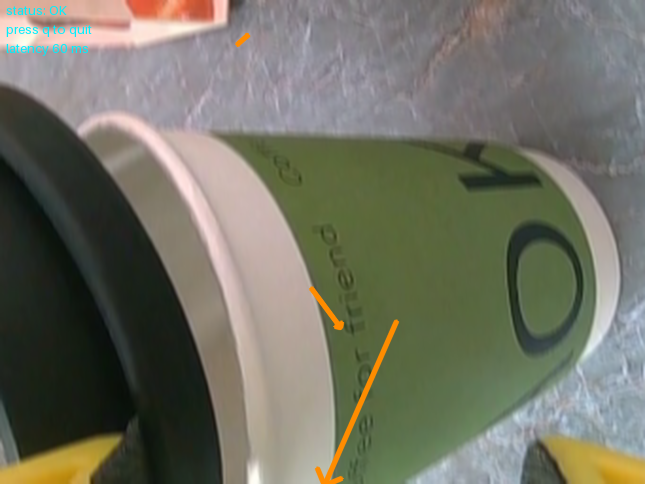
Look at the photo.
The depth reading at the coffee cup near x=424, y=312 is twelve centimetres.
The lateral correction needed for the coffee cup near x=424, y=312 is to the right.
